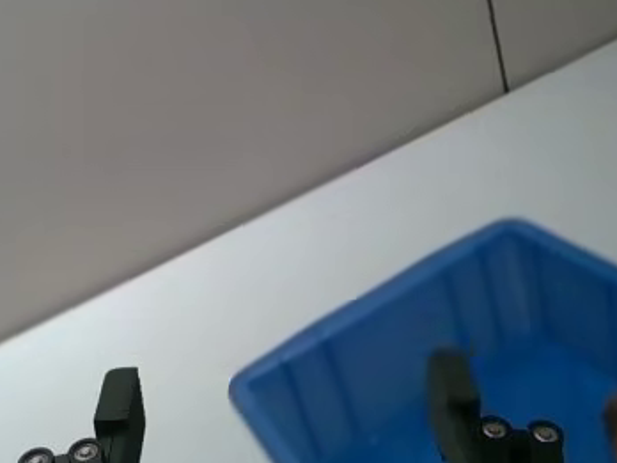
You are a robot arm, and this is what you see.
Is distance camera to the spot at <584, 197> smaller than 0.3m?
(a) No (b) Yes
a
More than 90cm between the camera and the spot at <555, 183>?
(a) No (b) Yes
a
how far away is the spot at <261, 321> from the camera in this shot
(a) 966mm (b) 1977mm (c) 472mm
c
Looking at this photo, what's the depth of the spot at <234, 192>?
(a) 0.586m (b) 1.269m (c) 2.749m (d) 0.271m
a
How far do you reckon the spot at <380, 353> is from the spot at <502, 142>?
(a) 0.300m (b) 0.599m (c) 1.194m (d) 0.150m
a
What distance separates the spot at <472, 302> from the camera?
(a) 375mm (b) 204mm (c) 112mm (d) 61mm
a
